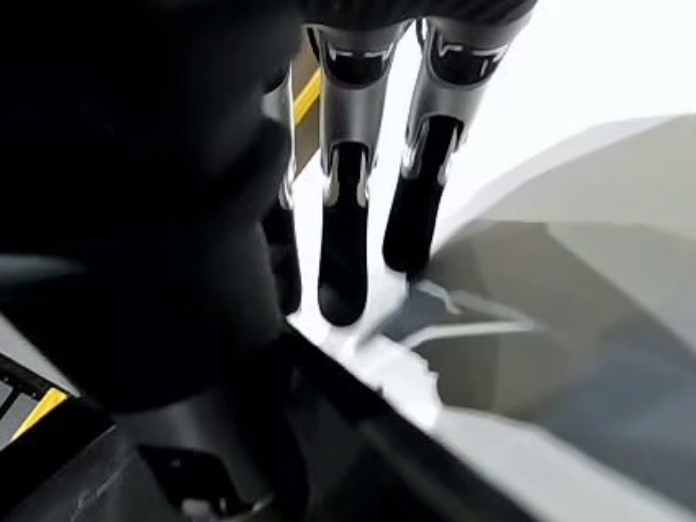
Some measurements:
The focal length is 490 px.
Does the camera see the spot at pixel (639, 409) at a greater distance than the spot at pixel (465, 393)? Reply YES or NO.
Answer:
NO
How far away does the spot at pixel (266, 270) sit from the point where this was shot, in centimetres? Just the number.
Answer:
7.0
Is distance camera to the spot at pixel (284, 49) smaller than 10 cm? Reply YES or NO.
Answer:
YES
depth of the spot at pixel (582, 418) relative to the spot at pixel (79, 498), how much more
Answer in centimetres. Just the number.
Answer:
3.8
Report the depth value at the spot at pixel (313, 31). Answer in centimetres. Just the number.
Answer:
10.3
